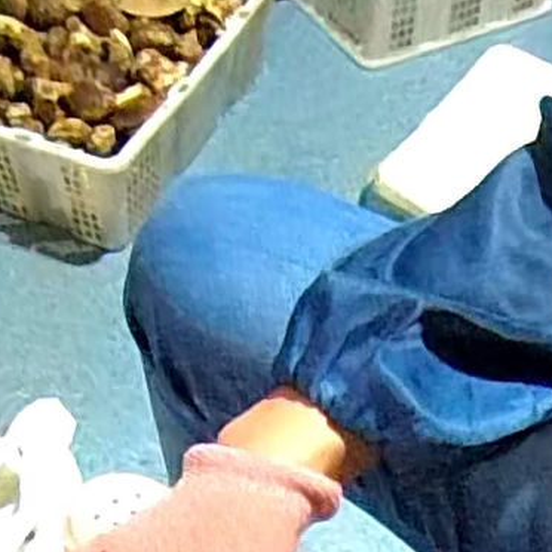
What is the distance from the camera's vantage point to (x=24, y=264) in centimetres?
105.7

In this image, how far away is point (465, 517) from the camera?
42.1cm

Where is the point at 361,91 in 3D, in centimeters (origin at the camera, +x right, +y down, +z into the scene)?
(11.6, -25.3, 129.4)

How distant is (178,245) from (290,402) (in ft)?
0.375

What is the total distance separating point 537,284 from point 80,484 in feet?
1.945

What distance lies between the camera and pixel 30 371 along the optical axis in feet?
3.171

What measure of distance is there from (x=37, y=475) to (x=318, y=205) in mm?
509

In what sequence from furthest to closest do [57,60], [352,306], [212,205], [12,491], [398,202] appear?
[57,60], [12,491], [398,202], [212,205], [352,306]

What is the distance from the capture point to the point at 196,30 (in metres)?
1.209

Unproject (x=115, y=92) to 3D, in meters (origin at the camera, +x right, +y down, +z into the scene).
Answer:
(-0.190, -0.216, 1.099)

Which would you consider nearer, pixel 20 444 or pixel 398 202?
pixel 398 202

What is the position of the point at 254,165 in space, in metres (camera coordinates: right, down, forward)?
(-0.028, -0.140, 1.184)

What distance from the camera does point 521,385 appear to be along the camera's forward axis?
35.2cm

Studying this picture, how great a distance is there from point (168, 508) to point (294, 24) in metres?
1.109

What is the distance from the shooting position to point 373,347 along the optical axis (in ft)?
1.073

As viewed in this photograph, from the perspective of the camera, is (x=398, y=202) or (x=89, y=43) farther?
(x=89, y=43)

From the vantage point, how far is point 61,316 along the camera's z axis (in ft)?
3.336

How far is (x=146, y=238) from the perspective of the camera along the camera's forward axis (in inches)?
17.08

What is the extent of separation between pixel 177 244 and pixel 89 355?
598mm

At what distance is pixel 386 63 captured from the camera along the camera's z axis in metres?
1.341

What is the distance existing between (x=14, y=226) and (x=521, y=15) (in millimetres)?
805

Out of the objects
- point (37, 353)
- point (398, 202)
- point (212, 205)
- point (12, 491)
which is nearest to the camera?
point (212, 205)
